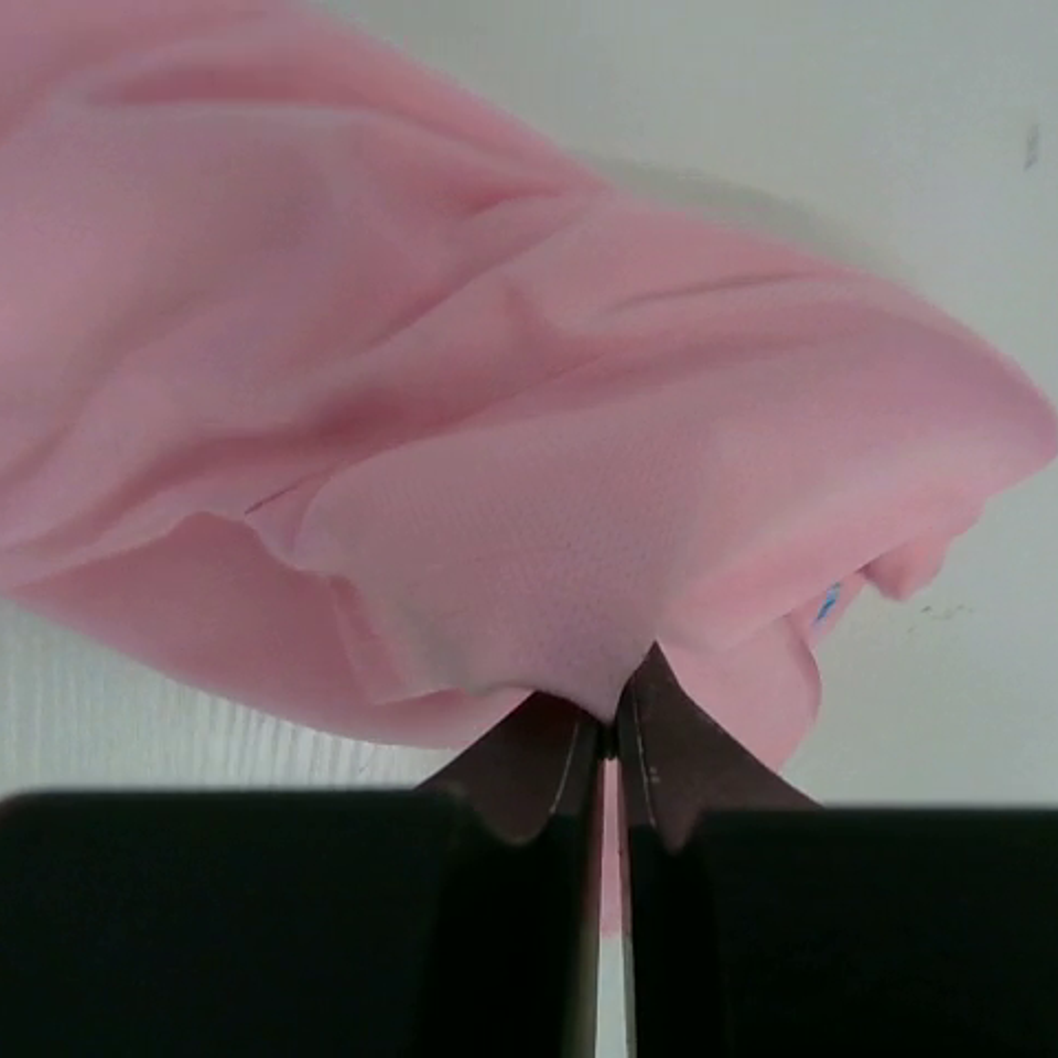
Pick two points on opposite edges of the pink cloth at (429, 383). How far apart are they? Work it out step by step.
True size ≈ 15.4 cm
Edge pixels: (315, 724), (517, 125)
Size in the image = √((517 − 315)² + (724 − 125)²) = 632 px
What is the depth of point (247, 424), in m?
0.19
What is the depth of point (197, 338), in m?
0.18
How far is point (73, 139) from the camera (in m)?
0.17
